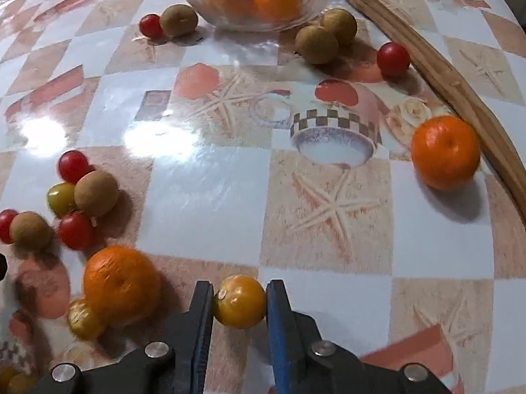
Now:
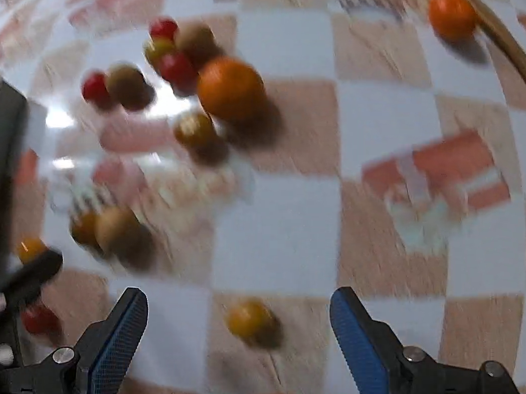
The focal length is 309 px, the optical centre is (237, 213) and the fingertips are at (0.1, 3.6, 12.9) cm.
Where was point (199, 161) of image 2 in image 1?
[95, 346]
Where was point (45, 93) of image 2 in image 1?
out of view
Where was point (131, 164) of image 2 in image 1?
[38, 328]
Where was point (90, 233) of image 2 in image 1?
[4, 387]
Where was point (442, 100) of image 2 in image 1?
[402, 285]
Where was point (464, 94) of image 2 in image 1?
[436, 271]
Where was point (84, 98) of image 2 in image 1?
out of view
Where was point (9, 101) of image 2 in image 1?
out of view
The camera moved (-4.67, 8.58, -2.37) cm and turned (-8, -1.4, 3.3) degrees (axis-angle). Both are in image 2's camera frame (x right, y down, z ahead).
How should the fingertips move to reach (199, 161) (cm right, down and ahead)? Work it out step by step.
In image 1: (95, 346)
Lens distortion: too large to triangulate
Estimated depth ≈ 17.8 cm
Right of the camera = (x - centre x) · depth / focal length = (199 - 237) · 17.8 / 309 = -2.2 cm
Down from the camera = (y - centre y) · depth / focal length = (161 - 213) · 17.8 / 309 = -3.0 cm
Offset = (right, down, depth) - fingertips = (-2.2, -3.0, 17.8) - (0.1, 3.6, 12.9) = (-2.3, -6.6, 4.9) cm
If I closed now, would that point be between the fingertips? no
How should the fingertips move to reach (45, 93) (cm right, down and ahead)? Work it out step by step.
In image 1: out of view, so can't triangulate
Estimated depth ≈ 21.8 cm
Right of the camera ≈ -16.8 cm
Down from the camera ≈ -10.5 cm
Offset = (right, down, depth) - fingertips = (-16.8, -10.5, 21.8) - (0.1, 3.6, 12.9) = (-16.9, -14.1, 8.9) cm
If I closed now, would that point be between the fingertips? no
